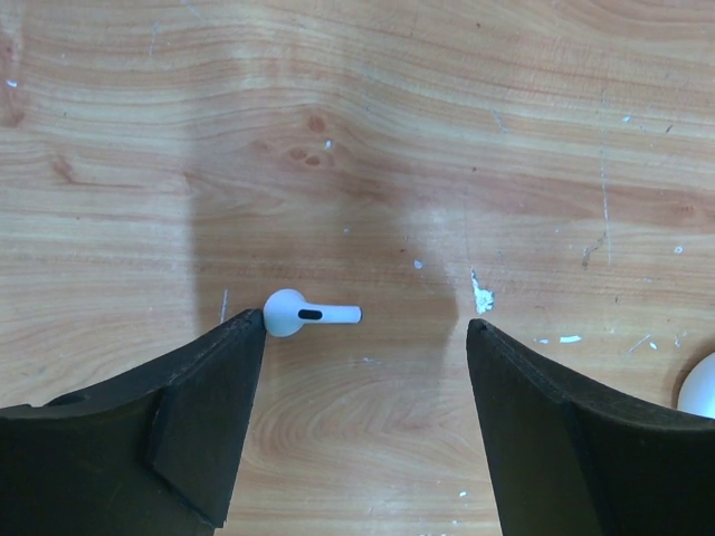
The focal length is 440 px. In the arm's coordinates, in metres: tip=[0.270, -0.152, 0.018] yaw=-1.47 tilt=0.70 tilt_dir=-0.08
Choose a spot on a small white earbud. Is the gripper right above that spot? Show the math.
Small white earbud: pixel (286, 312)
Where the gripper would land: (360, 321)
Offset right in the picture ≈ -0.025 m
Offset up in the picture ≈ 0.008 m
Picture right, in the arm's axes = (cos(yaw), sin(yaw)) = (cos(-1.47), sin(-1.47)) = (0.101, -0.995)
Picture up, in the arm's axes = (-sin(yaw), cos(yaw)) = (0.995, 0.101)
Move = offset right × picture right + offset up × picture up = -0.025 × (0.101, -0.995) + 0.008 × (0.995, 0.101) = (0.005, 0.026) m
New position = tip + move = (0.270, -0.152) + (0.005, 0.026) = (0.275, -0.126) m
Length of the move = √(0.005² + 0.026²) = 0.026 m
Lined up (within 0.02 m)? 0.026 ≥ 0.02, so no
